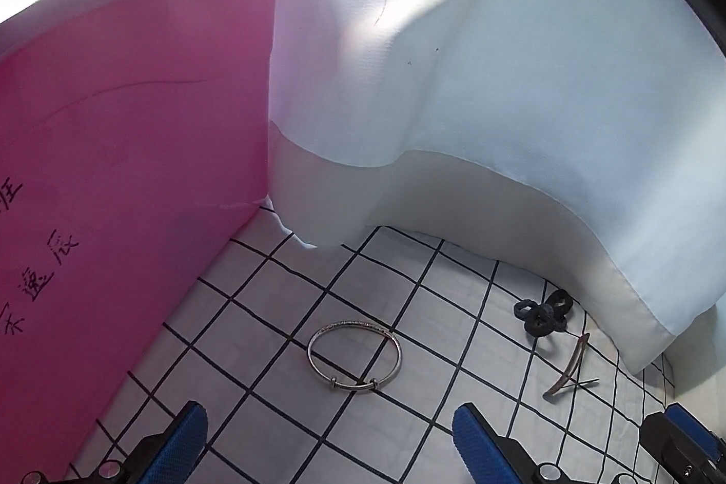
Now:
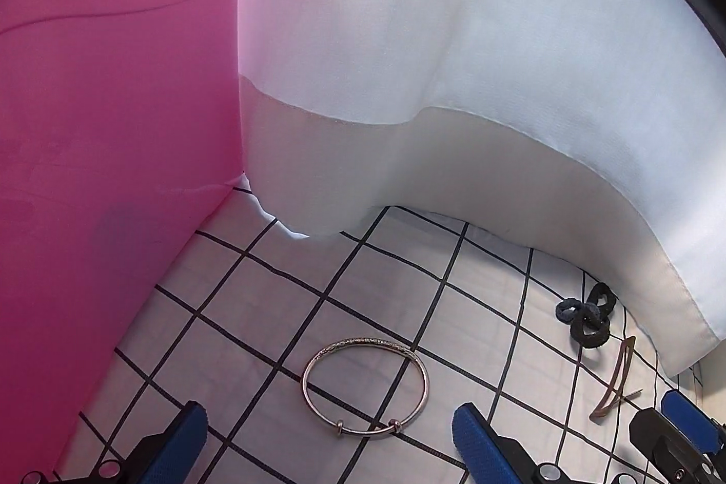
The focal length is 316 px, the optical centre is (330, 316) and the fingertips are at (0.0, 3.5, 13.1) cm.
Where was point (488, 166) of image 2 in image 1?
[458, 194]
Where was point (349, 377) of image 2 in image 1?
[342, 348]
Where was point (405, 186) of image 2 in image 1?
[392, 210]
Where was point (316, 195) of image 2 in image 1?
[323, 216]
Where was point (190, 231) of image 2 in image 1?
[226, 238]
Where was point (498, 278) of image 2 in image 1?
[465, 283]
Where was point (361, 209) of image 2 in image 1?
[358, 227]
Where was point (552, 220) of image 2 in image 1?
[514, 237]
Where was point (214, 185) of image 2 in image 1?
[245, 203]
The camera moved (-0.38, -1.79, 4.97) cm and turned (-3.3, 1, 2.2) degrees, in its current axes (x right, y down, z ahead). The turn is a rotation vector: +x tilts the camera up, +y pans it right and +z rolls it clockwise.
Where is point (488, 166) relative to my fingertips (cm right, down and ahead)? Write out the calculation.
Match in image 1: (458, 194)
Lens distortion: too large to triangulate
Estimated depth ~ 14.3 cm
Right of the camera ~ 8.7 cm
Down from the camera ~ -8.2 cm
Offset = (right, down, depth) - fingertips = (8.7, -8.2, 14.3) - (0.0, 3.5, 13.1) = (8.7, -11.7, 1.2) cm
If I closed now, would that point be between the fingertips? no
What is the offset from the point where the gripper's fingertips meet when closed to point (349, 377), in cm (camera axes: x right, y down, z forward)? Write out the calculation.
Match in image 1: (342, 348)
Lens distortion: small
Corrected for the turn = (342, 348) rotated by (3.3, -1, -2.2) degrees = (337, 329)
Disparity in y = 329 - 377 = -48 px
Pixels from centre = 329 - 316 = 13 px
Depth = (focal length * move down - pixels from centre * move ahead) / disparity = (316 * (-1.79) - 13 * 4.97) / (-48) = (-565.64 - 64.61) / (-48) = -630.25 / (-48) = 13.1 cm
Right of the camera = (x - centre x) * depth / focal length = (349 - 330) * 13.1 / 316 = 0.8 cm
Down from the camera = (y - centre y) * depth / focal length = (377 - 316) * 13.1 / 316 = 2.5 cm
Offset = (right, down, depth) - fingertips = (0.8, 2.5, 13.1) - (0.0, 3.5, 13.1) = (0.8, -1.0, 0.0) cm
If I closed now, would that point be between the fingertips? yes
